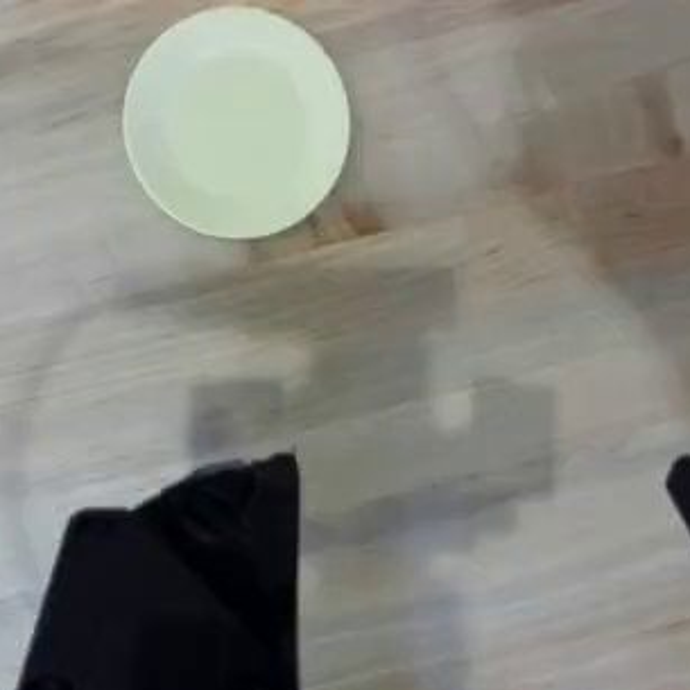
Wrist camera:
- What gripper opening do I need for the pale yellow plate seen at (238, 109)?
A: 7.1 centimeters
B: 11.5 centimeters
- B
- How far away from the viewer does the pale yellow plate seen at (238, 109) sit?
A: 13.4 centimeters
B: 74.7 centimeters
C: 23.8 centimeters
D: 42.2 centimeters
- D
